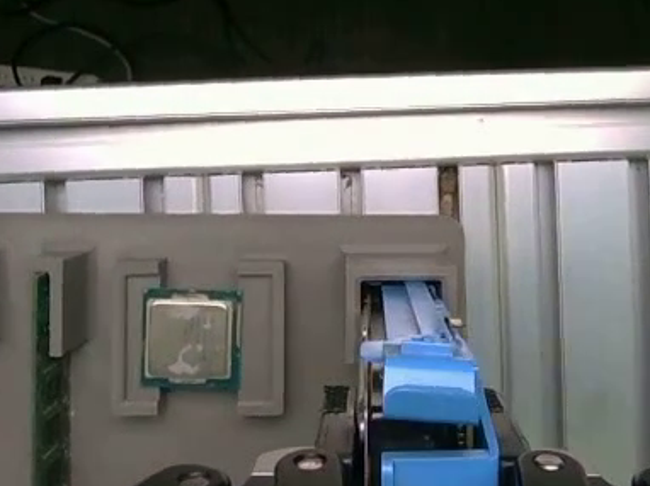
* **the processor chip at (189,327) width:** 3.5 centimetres
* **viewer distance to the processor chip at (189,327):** 25.2 centimetres
